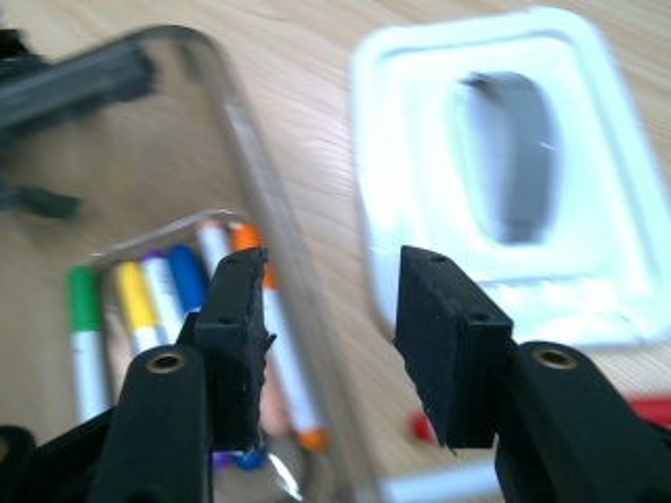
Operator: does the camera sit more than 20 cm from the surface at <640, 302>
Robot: yes
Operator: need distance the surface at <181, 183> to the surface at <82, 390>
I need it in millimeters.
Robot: I get 150 mm.
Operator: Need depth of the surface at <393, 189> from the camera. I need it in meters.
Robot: Estimated at 0.291 m.
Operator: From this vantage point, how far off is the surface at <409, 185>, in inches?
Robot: It's roughly 11.5 in from the lens.
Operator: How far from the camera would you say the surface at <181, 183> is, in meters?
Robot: It's about 0.315 m away.
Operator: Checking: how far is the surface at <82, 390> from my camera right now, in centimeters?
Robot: Close to 24.2 cm.
